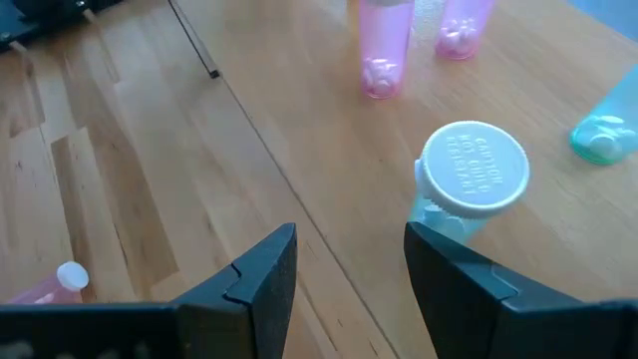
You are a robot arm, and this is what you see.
**Of the white cap at (72, 272) and the pink bottle at (384, 14), how many sit further right in the photo than the pink bottle at (384, 14): none or one?**
none

**If this image were a map with north pointing down, which of the white cap at (72, 272) or the pink bottle at (384, 14) would lie further north?**
the white cap

**If the photo is revealed on screen with an upward wipe, which of the pink bottle at (384, 14) or the white cap at (72, 272) shows up first?**
the white cap

**Is the white cap at (72, 272)'s pixel column index in the image higher than the pink bottle at (384, 14)'s?**
no

